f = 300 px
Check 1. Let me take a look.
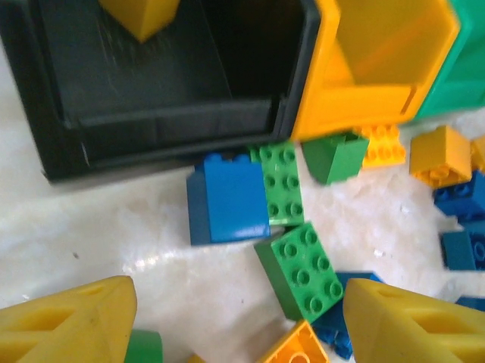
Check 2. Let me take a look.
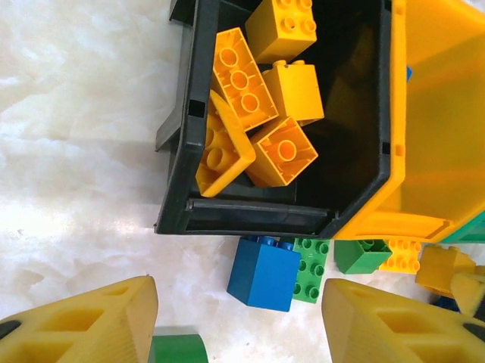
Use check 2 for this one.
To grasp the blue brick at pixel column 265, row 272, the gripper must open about 4 cm.
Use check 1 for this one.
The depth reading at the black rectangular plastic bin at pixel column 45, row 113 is 10 cm.
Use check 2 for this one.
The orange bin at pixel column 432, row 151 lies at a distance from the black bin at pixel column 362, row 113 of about 12 cm.
